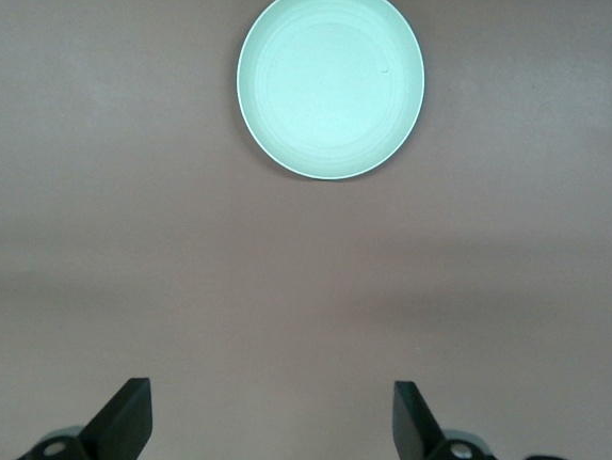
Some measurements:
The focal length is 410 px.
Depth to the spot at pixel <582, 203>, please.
22.1 inches
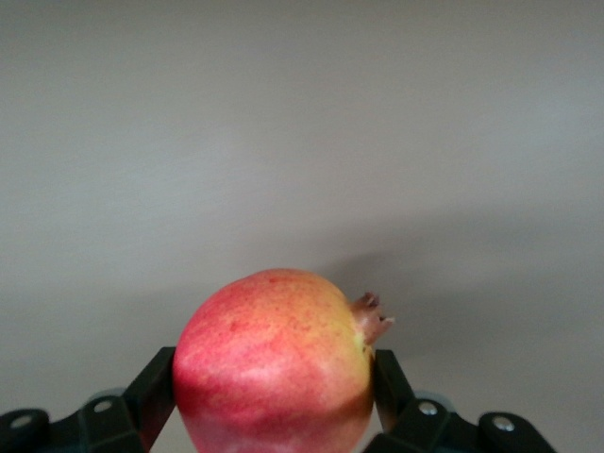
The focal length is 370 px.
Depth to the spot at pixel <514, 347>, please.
10.5 inches
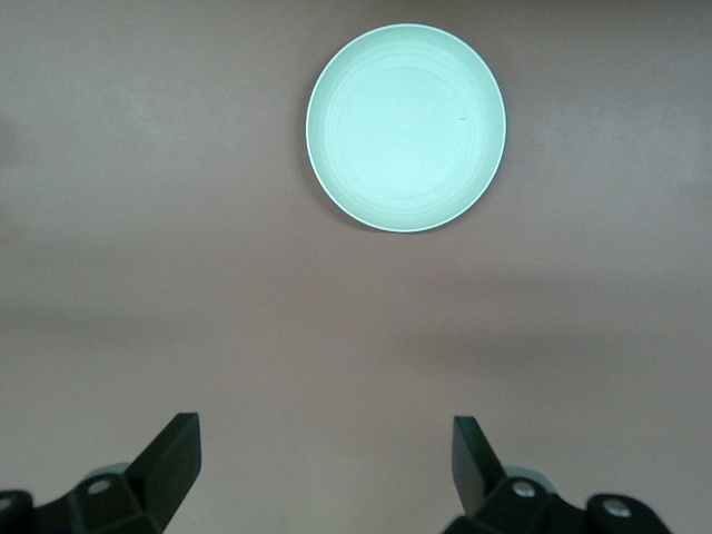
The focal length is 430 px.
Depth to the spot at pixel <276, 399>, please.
22.5 inches
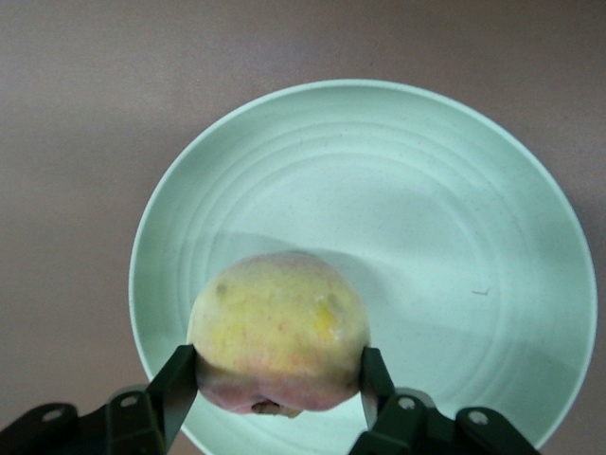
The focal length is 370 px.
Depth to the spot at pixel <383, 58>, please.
7.0 inches
